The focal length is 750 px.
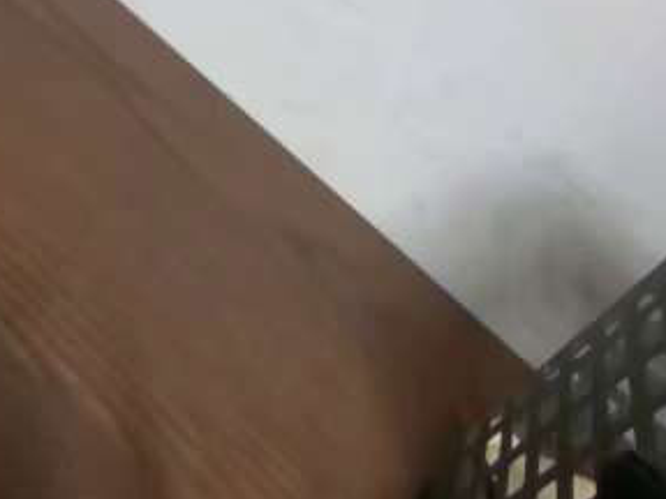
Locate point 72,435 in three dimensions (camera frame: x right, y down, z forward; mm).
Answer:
(-125, 89, 350)

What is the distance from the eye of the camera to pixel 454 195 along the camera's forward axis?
0.648 m

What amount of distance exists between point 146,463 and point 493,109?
15.28 inches

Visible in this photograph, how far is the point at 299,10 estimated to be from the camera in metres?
0.607

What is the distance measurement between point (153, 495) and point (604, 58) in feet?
1.436

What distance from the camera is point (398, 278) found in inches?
25.40

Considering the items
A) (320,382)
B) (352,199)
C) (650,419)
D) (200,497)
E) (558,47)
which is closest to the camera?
(650,419)

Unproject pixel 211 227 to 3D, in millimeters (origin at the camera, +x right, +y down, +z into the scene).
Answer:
(-86, -16, 521)

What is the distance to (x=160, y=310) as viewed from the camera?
0.440 m

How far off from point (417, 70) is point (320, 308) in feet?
0.685

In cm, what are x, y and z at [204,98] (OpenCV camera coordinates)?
(-11.0, -12.9, 62.5)

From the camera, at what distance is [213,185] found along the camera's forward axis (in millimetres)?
556

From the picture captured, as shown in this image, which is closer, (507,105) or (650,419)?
(650,419)

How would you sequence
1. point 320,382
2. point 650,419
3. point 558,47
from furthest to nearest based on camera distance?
1. point 558,47
2. point 320,382
3. point 650,419

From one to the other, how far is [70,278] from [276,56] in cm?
30.1

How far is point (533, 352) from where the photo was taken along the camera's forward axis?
0.698 m

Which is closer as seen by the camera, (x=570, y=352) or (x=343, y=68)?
(x=570, y=352)

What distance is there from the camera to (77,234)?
17.05 inches

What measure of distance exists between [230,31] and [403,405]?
33.7cm

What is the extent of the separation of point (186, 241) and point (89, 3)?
250mm

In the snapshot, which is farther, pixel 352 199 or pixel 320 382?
pixel 352 199

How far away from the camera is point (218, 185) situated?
56.0 cm

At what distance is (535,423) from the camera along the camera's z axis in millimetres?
439
